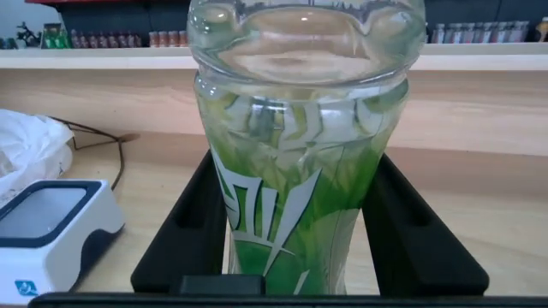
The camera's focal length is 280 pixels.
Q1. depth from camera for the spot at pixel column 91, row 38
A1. Maybe 1905 mm.

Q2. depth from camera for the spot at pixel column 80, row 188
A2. Maybe 318 mm.

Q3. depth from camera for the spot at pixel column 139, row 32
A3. Maybe 1882 mm.

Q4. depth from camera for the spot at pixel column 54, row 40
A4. Maybe 1814 mm.

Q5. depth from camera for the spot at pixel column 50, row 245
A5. Maybe 252 mm.

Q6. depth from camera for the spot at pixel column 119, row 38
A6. Maybe 1891 mm.

